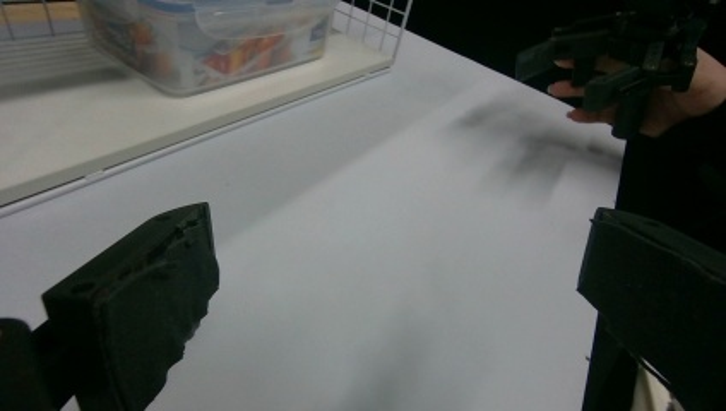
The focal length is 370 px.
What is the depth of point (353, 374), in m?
0.166
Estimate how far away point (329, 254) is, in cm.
21.4
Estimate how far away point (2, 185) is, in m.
0.179
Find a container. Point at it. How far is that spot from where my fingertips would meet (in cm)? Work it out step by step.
Where the fingertips would meet: pixel (394, 230), depth ≈ 11.4 cm
Container: pixel (201, 45), depth ≈ 25.6 cm
Forward = object depth - fingertip depth = 25.6 - 11.4 = 14.2 cm
Right of the fingertips ≈ -12.2 cm
Down from the fingertips ≈ -11.9 cm
Straight-line distance = √(forward² + right² + down²) = √(14.2² + (-12.2)² + (-11.9)²) = 22.2 cm
